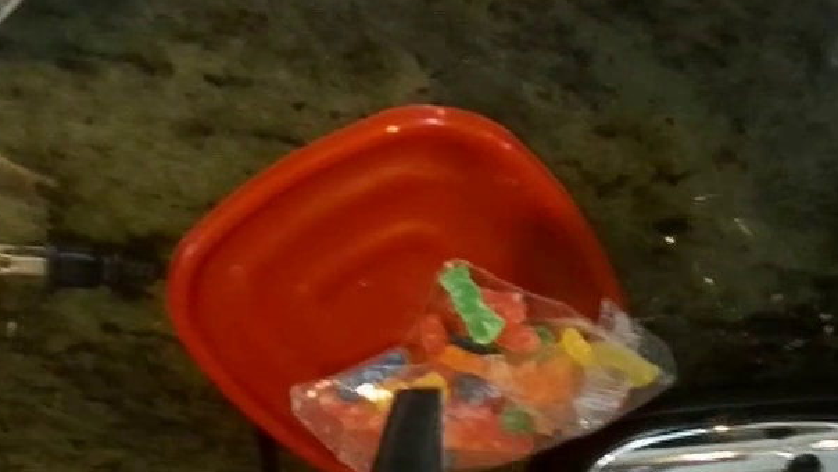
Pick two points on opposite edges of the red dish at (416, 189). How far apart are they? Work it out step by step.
Physical size ≈ 15.3 cm
Edge pixels: (216, 381), (547, 171)
Apparent size = √((547 - 216)² + (381 - 171)²) = 392 px
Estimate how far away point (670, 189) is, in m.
0.379
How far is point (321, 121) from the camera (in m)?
0.352
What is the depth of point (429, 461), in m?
0.135
